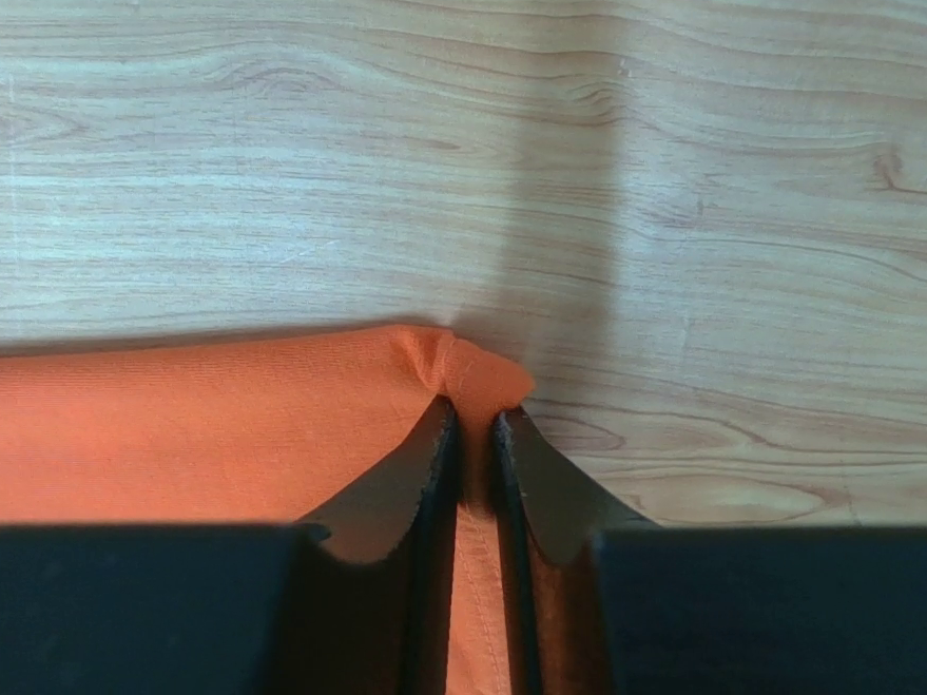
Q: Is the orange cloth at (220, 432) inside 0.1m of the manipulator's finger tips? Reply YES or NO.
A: YES
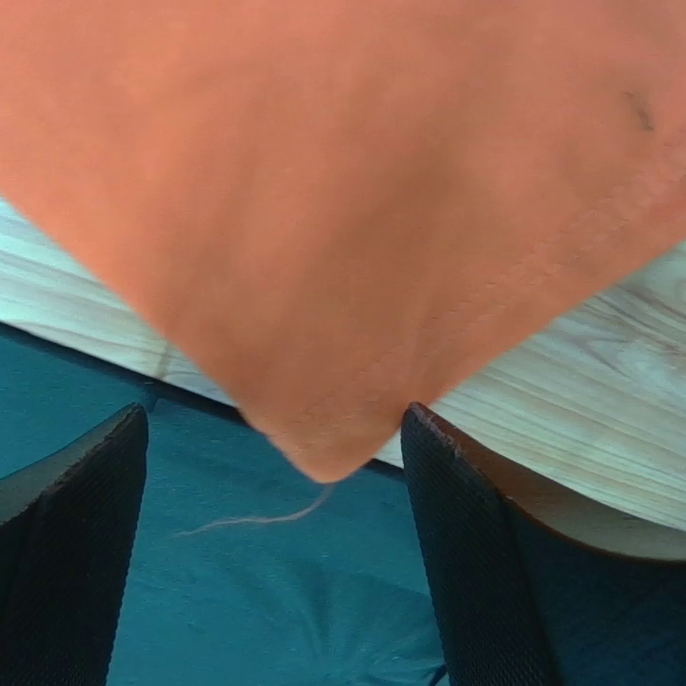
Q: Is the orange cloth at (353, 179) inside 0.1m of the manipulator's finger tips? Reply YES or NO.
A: YES
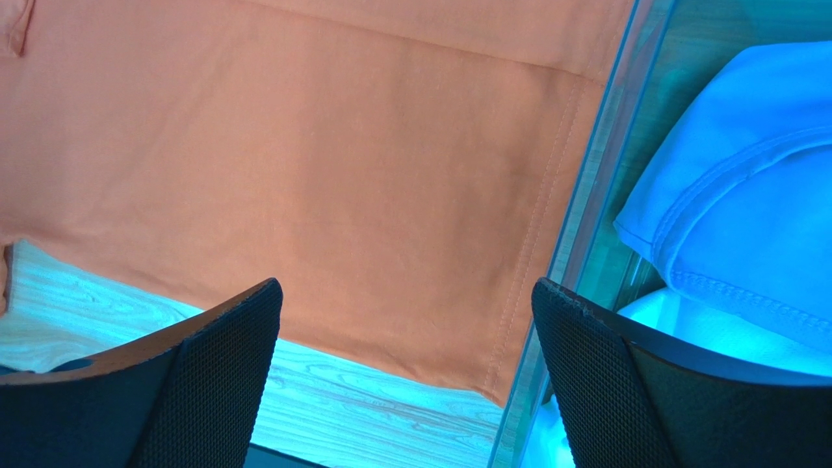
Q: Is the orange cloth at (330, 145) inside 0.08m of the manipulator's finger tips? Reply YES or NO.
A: NO
